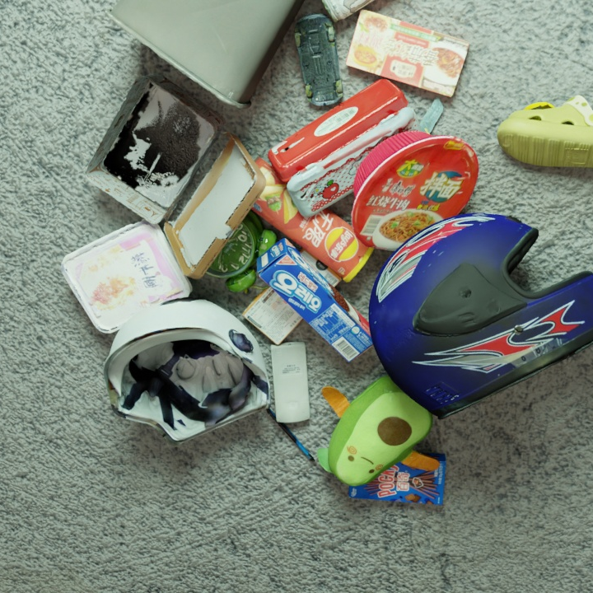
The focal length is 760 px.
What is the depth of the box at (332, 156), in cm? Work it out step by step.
Edges: (285, 187), (410, 107)
Physical size across the line of sight ≈ 20.4 cm
Size in the image = sqrt((410 - 285)^2 + (187 - 107)^2) = 148 px
Distance = focal length * physical size / size in the image = 760 * 20.4 / 148 = 104.8 cm
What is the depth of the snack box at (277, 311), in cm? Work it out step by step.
Edges: (321, 265), (258, 330)
Physical size across the line of sight ≈ 13.9 cm
Size in the image = sqrt((321 - 258)^2 + (330 - 265)^2) = 91 px
Distance = focal length * physical size / size in the image = 760 * 13.9 / 91 = 116.1 cm
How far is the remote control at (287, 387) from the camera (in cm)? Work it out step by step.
Edges: (287, 342), (293, 423)
Physical size across the line of sight ≈ 13.0 cm
Size in the image = sqrt((293 - 287)^2 + (423 - 342)^2) = 81 px
Distance = focal length * physical size / size in the image = 760 * 13.0 / 81 = 122.0 cm
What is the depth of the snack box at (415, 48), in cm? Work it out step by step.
Edges: (352, 36), (462, 70)
Physical size across the line of sight ≈ 15.4 cm
Size in the image = sqrt((462 - 352)^2 + (70 - 36)^2) = 115 px
Distance = focal length * physical size / size in the image = 760 * 15.4 / 115 = 101.8 cm
